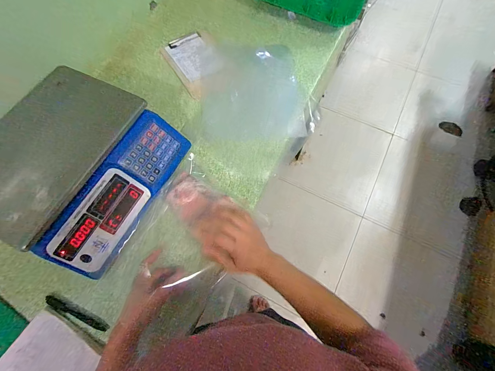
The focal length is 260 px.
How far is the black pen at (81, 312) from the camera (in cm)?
47.4
